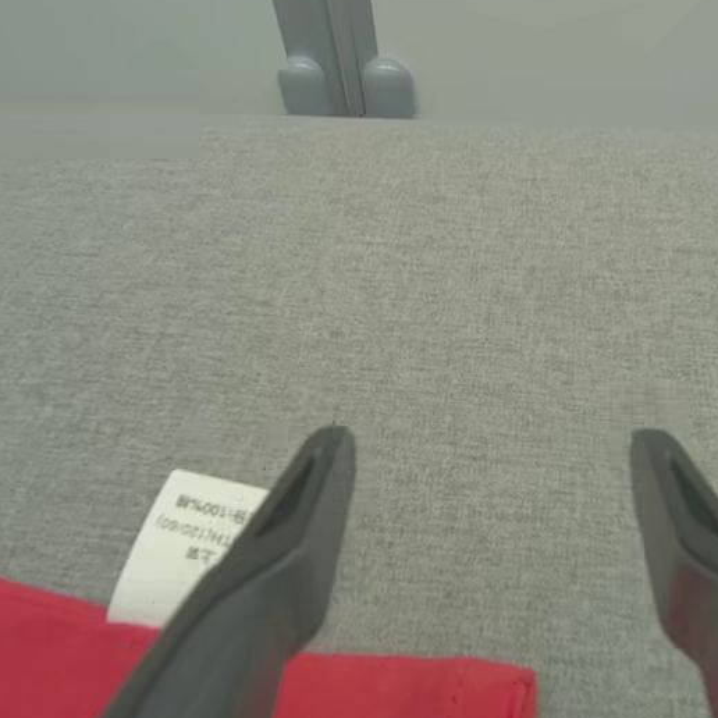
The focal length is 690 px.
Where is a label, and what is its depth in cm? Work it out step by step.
Location: (203, 508)
Endpoints: (124, 622), (221, 479)
Span in pixels = sqrt((221 - 124)**2 + (622 - 479)**2) = 173 px
Physical span ~ 3.4 cm
Distance from the camera = focal length * physical span / span in pixels = 690 * 3.4 / 173 = 13.6 cm
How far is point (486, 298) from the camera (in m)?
0.202
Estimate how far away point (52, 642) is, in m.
0.139
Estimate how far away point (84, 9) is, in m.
0.525
